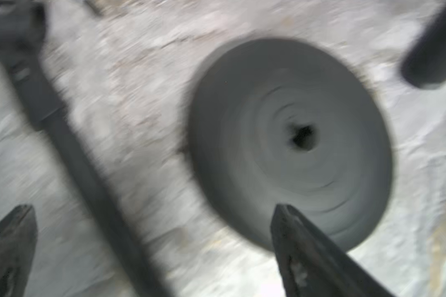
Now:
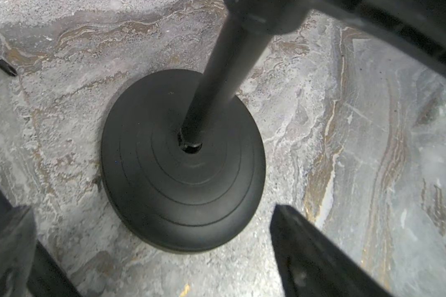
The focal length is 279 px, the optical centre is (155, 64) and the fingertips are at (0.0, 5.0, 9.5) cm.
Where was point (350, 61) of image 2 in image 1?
out of view
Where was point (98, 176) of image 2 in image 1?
[185, 145]
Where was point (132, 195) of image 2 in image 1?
[219, 174]
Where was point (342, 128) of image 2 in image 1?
out of view
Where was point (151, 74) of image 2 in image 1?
[254, 38]
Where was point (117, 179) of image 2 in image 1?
[204, 153]
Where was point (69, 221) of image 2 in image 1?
[149, 187]
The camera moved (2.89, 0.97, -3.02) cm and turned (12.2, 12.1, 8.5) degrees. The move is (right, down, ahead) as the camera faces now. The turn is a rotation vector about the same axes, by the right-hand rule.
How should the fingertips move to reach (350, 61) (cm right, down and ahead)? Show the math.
Same point in image 1: out of view, so can't triangulate
Depth ~ 26.1 cm
Right of the camera = (x - centre x) * depth / focal length = (350 - 155) * 26.1 / 279 = 18.2 cm
Down from the camera = (y - centre y) * depth / focal length = (61 - 64) * 26.1 / 279 = -0.3 cm
Offset = (right, down, depth) - fingertips = (18.2, -0.3, 26.1) - (0.0, 5.0, 9.5) = (18.2, -5.3, 16.6) cm
Between the fingers? no
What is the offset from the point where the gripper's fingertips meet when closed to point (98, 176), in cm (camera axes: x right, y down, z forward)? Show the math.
Same point in image 1: (185, 145)
Lens distortion: small
Without the rotation = (185, 145) rotated by (-12.2, -12.1, -8.5) degrees = (143, 213)
Shift in x = 143 - 98 = 45 px
Pixels from centre = 143 - 155 = -12 px
Depth = (focal length * move right - pixels from centre * move ahead) / shift = (279 * 2.89 - (-12) * (-3.02)) / 45 = (806.31 - 36.24) / 45 = 770.07 / 45 = 17.1 cm
Right of the camera ~ -3.5 cm
Down from the camera ~ 6.5 cm
Offset = (right, down, depth) - fingertips = (-3.5, 6.5, 17.1) - (0.0, 5.0, 9.5) = (-3.5, 1.5, 7.6) cm
Between the fingers? no
